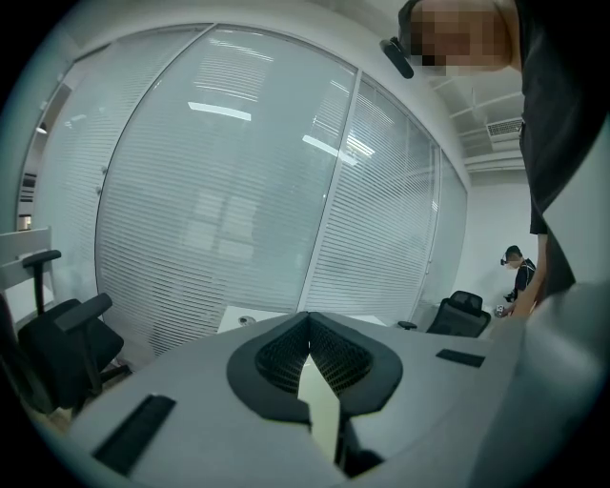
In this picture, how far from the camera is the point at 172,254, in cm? Approx. 44.2 centimeters
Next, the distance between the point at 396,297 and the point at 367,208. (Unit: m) Approx. 0.675 meters
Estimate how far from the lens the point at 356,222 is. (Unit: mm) Approx. 691 millimeters
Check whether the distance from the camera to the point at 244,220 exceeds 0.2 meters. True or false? True
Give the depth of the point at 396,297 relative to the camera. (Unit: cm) Approx. 88.5 centimeters
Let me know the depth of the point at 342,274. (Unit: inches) Approx. 27.5 inches
